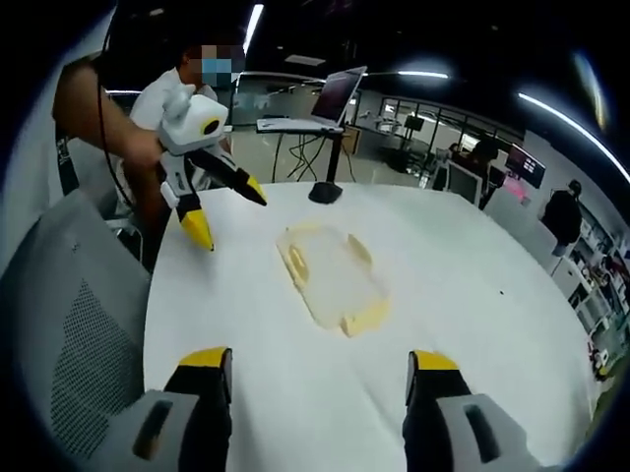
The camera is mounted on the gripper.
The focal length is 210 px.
The camera sees the spot at pixel (358, 164) at a depth of 375.9 centimeters.
By my estimate, the spot at pixel (291, 321) is 21.7 centimeters from the camera.
The image puts the spot at pixel (442, 388) at a depth of 6.1 centimeters.
The estimated depth of the spot at pixel (277, 237) from the camera is 33.0 centimeters.
The distance between the camera and the spot at pixel (369, 102) comes out to 444.7 centimeters.
The scene depth at the spot at pixel (148, 320) is 17.1 centimeters.
The depth of the spot at pixel (318, 207) is 43.2 centimeters.
Measured in 3D, the distance from the spot at pixel (148, 320) to the spot at pixel (291, 321) is 17.3 centimeters.
